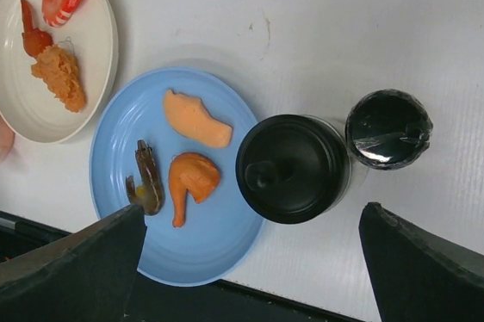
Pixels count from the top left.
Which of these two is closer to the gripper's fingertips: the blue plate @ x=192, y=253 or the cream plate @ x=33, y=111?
the blue plate

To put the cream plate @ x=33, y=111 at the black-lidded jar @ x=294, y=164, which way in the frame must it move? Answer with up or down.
down

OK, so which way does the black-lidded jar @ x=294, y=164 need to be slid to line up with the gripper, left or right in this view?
left

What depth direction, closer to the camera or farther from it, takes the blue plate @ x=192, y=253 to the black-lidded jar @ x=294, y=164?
closer

